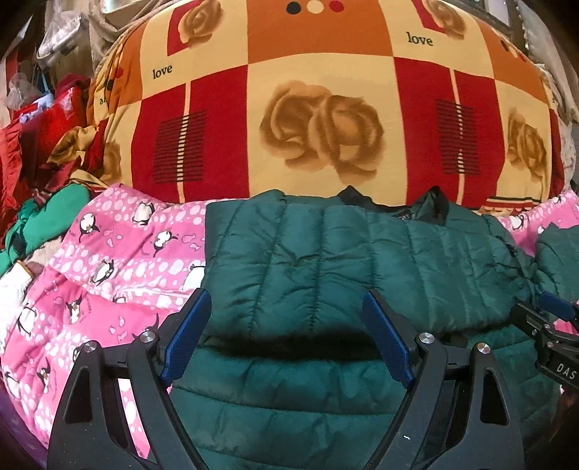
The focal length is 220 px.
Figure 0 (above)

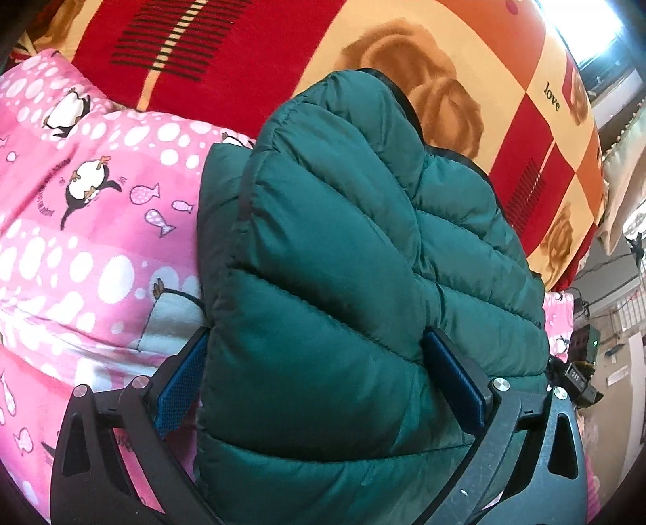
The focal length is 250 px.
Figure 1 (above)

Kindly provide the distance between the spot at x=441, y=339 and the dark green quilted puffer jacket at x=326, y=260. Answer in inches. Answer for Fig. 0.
5.3 inches
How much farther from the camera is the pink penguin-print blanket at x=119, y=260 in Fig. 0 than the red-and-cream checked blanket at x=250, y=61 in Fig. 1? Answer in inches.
4.4 inches
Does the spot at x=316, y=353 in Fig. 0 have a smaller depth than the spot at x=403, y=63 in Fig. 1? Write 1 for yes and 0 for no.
1
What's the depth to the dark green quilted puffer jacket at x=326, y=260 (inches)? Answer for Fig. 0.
7.8 inches
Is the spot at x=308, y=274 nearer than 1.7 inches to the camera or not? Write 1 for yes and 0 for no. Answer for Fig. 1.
0
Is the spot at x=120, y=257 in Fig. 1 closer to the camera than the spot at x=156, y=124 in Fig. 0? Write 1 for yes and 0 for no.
1
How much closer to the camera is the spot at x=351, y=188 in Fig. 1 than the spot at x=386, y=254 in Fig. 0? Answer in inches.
4.5 inches
